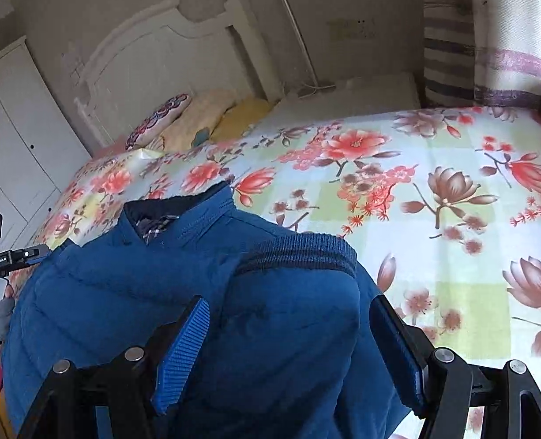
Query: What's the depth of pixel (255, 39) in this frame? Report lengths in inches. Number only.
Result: 35.9
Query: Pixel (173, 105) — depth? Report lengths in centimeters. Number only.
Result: 104.9
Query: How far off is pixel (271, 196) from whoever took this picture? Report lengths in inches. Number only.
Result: 12.1
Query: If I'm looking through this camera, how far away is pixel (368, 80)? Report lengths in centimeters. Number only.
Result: 84.8
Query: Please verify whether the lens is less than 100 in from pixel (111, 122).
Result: Yes.
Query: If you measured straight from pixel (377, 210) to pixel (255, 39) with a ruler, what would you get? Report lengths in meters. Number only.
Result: 0.993
